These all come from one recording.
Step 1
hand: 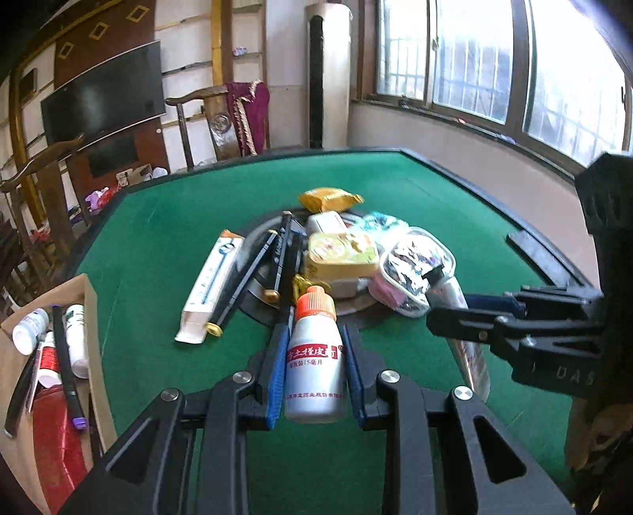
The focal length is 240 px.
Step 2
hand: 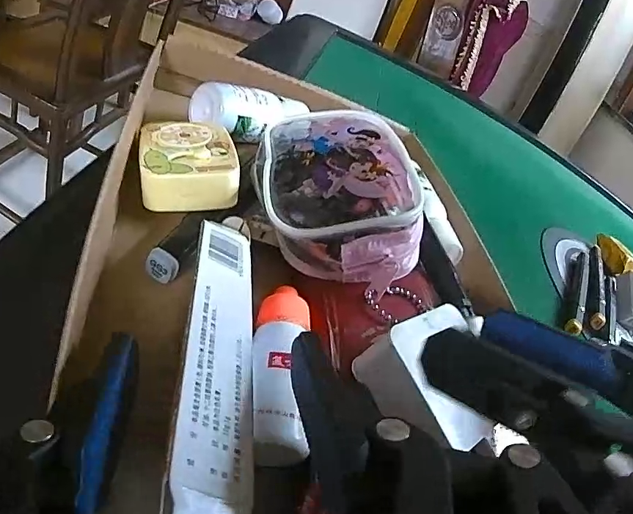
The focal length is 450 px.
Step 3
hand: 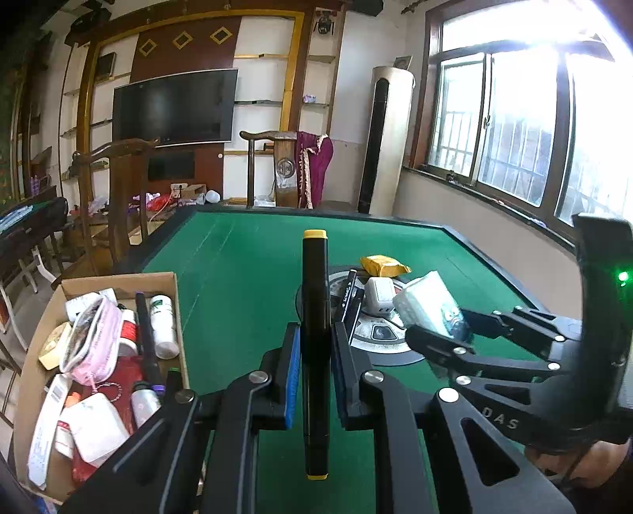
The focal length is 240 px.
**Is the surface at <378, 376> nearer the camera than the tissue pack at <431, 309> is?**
Yes

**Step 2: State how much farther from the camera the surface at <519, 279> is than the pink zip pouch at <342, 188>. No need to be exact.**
About 15 centimeters

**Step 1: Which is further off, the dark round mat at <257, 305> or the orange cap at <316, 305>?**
The dark round mat

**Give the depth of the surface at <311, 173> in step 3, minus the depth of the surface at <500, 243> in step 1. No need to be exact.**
90 centimeters

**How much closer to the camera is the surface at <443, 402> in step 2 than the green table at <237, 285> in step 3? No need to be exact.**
23 centimeters

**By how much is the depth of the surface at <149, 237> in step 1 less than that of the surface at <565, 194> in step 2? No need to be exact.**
26 centimeters

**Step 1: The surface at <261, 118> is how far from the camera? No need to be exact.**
About 101 centimeters

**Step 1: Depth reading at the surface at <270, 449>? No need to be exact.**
About 13 centimeters

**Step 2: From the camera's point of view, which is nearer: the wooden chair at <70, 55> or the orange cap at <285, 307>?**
The orange cap

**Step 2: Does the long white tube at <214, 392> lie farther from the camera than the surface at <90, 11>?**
No

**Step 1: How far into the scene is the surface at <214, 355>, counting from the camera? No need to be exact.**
About 18 centimeters

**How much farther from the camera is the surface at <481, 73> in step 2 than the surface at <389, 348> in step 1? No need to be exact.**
103 centimeters

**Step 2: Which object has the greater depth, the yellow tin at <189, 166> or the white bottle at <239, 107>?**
The white bottle

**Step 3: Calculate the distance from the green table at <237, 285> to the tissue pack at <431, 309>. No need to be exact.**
About 29 centimeters

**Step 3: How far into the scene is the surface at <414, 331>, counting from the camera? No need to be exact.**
About 15 centimeters

